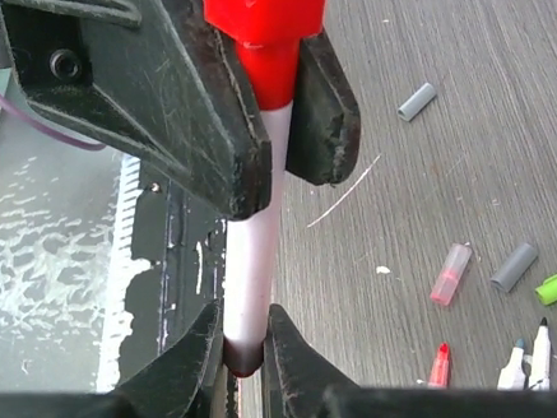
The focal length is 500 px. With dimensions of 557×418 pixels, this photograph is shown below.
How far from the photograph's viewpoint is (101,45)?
0.108 metres

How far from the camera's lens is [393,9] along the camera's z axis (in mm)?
465

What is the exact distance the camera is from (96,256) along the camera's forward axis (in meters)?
0.482

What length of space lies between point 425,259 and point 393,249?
0.077ft

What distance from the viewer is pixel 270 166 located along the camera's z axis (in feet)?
0.248

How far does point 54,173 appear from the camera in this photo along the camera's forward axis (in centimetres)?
58.2

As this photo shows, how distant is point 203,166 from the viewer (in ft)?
0.272

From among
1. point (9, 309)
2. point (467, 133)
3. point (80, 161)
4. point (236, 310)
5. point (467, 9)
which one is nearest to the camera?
point (236, 310)

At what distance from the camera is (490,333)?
0.300 meters

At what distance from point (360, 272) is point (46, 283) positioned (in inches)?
12.95

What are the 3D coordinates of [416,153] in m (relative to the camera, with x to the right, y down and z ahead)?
(0.102, -0.041, 0.383)

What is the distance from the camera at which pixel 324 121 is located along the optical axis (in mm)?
77

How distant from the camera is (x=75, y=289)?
1.550ft

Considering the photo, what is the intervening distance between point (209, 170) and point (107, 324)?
1.297 ft

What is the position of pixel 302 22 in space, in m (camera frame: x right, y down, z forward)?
(0.003, -0.025, 0.071)

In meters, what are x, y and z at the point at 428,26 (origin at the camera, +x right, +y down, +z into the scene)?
(0.125, -0.152, 0.437)

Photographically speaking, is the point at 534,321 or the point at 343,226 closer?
the point at 534,321

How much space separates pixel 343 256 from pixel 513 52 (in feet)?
0.646

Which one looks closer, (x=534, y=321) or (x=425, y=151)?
(x=534, y=321)

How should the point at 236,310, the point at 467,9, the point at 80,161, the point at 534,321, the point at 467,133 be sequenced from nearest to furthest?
the point at 236,310, the point at 534,321, the point at 467,133, the point at 467,9, the point at 80,161

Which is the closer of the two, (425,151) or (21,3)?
(21,3)

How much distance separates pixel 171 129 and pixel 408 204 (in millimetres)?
298

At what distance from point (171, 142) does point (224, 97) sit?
0.020m
